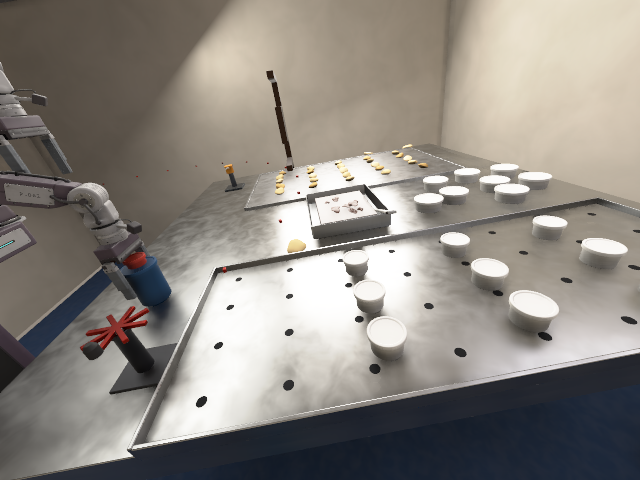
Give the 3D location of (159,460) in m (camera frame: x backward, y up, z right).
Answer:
(-0.419, -0.362, -0.264)

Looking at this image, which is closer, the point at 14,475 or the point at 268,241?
the point at 14,475

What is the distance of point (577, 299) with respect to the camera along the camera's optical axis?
0.521 metres

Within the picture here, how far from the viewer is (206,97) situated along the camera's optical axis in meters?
2.343

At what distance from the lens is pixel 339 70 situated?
92.36 inches

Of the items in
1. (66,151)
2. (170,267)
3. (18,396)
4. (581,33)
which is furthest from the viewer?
(66,151)

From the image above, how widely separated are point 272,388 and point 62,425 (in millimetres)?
399

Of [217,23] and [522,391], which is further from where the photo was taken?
[217,23]

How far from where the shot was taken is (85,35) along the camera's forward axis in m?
2.064

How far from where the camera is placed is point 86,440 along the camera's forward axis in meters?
0.441

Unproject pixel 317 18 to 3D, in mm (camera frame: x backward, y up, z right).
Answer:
(-2156, 1876, -21)

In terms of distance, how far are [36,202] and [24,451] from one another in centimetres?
48.4

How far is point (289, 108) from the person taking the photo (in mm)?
2451

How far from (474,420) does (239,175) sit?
2.642 metres

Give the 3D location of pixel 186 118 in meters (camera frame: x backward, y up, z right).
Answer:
(-2.406, 1.148, -1.261)

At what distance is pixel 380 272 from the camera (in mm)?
696

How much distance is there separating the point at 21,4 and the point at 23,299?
2.294 m

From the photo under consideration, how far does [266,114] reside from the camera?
245.6 cm

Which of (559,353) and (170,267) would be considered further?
(170,267)

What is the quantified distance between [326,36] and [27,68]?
8.276 ft

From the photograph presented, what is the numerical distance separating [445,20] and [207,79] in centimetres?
217.4

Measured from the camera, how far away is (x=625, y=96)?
1.164 meters

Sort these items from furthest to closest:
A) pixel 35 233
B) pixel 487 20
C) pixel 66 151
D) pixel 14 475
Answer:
pixel 66 151
pixel 35 233
pixel 487 20
pixel 14 475
